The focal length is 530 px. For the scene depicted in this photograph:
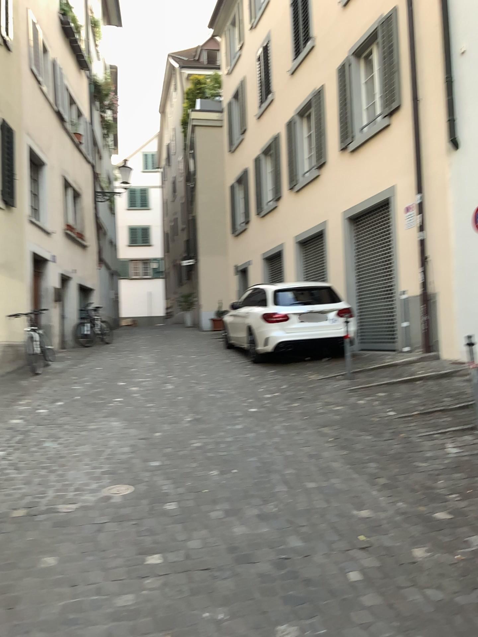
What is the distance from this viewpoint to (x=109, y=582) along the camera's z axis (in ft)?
7.99

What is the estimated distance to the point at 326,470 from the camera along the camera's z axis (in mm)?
3824

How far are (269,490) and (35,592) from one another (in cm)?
156

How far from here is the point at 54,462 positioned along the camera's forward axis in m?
4.00

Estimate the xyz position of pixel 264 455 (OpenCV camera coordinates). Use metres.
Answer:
(0.19, 1.09, 4.18)

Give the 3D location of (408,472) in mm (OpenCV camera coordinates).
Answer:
(1185, 1100, 3754)

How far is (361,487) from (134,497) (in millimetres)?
1464

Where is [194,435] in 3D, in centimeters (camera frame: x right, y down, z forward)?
(-41, 105, 472)

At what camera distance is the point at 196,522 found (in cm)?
301

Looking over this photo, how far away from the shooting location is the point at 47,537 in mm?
2850

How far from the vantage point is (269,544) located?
274cm

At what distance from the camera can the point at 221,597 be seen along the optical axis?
2.30 m

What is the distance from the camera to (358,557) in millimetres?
2609

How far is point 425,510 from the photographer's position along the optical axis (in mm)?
3141
